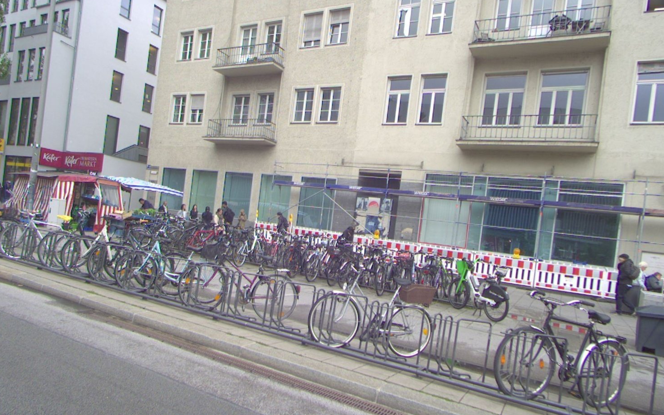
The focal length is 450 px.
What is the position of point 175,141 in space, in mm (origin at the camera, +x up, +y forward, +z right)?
(4048, 27887, -9930)

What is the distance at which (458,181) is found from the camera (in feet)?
65.4

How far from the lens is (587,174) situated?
17510mm

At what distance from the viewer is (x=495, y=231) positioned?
61.0 ft

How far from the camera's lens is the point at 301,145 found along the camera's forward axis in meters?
23.5

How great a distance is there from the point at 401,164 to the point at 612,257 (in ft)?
29.2

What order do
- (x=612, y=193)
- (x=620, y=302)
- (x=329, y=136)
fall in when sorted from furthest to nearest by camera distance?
(x=329, y=136), (x=612, y=193), (x=620, y=302)

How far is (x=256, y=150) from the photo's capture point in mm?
24779

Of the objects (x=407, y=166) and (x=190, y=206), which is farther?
(x=190, y=206)

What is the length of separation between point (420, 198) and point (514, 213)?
3953mm

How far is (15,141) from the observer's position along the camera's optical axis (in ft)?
108

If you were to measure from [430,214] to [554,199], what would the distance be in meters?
5.11

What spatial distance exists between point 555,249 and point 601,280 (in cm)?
182

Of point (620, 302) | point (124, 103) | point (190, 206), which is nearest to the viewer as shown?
point (620, 302)

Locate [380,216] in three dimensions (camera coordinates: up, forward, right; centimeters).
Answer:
(-43, 2110, 226)

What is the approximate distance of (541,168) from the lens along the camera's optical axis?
18.2 m

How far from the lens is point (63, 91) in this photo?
107 ft

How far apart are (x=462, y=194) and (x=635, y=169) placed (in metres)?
5.98

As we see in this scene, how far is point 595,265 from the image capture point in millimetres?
16867

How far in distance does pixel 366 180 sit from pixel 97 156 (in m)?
20.1

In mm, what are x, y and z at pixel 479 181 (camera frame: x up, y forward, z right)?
(1038, 19248, 6202)

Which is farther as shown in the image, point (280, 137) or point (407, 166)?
point (280, 137)

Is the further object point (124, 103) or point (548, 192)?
point (124, 103)
